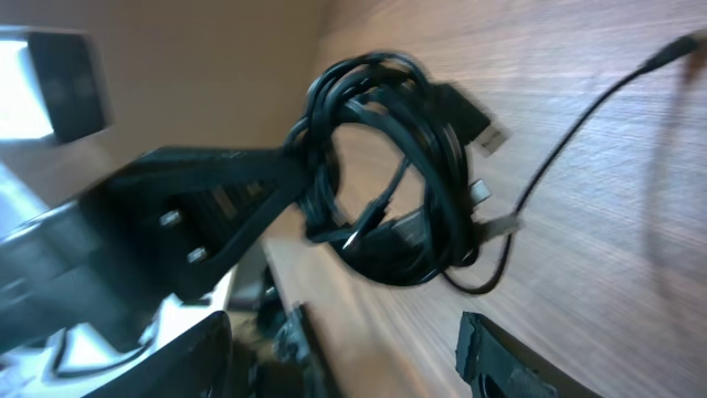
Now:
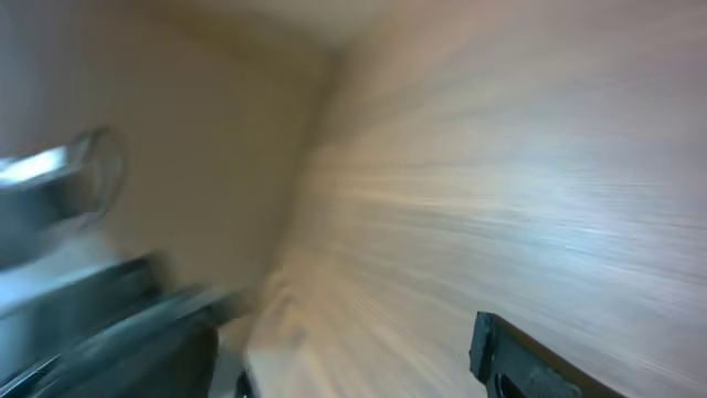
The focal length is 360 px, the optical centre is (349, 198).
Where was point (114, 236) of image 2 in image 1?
[129, 128]
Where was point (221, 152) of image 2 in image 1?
[227, 38]
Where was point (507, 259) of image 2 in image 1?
[515, 127]
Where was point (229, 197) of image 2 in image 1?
[239, 88]
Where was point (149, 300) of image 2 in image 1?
moved
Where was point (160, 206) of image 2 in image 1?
[171, 97]
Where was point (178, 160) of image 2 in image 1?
[183, 48]
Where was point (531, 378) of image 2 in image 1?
on the gripper
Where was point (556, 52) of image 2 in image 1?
out of view
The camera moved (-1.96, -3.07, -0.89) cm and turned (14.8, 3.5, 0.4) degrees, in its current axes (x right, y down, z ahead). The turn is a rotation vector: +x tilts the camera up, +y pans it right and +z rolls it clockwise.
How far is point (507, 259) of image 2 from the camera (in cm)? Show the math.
In image 1: (515, 127)
Lens distortion: small
With the camera's turn undone = (515, 127) rotated by (-14.8, -3.5, -0.4) degrees = (486, 221)
Shift in y = 221 - 259 = -38 px
Pixels from centre = 221 - 198 = 23 px
Depth = (focal length × move down - pixels from centre × move ahead) / shift = (360 × (-3.07) - 23 × (-0.89)) / (-38) = (-1105.2 - (-20.47)) / (-38) = -1084.73 / (-38) = 28.5 cm
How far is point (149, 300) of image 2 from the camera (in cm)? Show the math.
In image 1: it moved, so can't triangulate
Estimated depth ≈ 19.7 cm
